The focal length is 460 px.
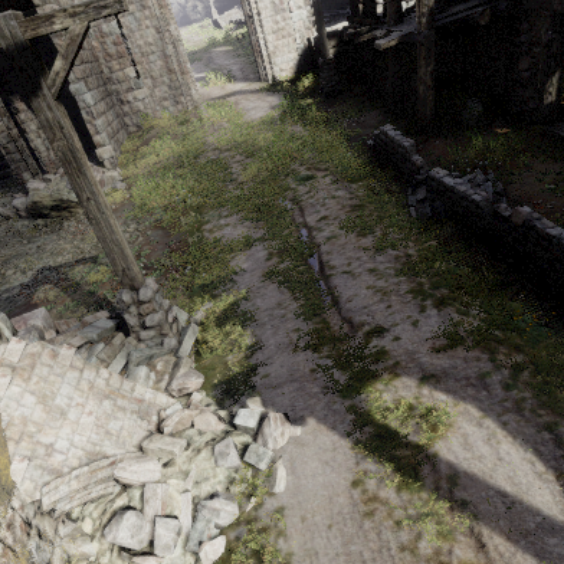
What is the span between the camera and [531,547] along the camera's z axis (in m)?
3.72

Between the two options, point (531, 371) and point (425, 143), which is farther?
point (425, 143)

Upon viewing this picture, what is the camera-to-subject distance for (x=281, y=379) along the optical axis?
6.29 meters

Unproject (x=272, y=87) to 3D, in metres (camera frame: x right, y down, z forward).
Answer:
(-0.40, -8.25, 21.39)

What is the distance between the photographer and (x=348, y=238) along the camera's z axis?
365 inches

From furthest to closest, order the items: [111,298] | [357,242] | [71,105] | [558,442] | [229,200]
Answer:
[71,105] → [229,200] → [111,298] → [357,242] → [558,442]

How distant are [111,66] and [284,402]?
64.7 ft

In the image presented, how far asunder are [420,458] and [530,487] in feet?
3.41

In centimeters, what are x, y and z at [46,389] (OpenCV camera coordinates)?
(-275, 127, 527)

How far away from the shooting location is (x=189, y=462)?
5.21 meters

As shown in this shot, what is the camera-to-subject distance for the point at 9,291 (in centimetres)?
1151

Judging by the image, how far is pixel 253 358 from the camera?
6812 millimetres

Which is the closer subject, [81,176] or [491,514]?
[491,514]

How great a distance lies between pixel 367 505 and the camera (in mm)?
4397

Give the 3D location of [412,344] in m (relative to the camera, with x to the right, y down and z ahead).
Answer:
(1.80, 0.89, 6.29)

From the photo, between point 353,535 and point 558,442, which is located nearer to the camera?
point 353,535

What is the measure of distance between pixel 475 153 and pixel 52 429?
392 inches

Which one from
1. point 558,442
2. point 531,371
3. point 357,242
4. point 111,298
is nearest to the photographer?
point 558,442

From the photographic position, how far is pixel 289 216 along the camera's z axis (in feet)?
35.5

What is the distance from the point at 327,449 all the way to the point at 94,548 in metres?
2.88

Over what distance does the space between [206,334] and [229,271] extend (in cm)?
185

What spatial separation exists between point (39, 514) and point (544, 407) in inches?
222

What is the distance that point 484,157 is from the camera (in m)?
10.8
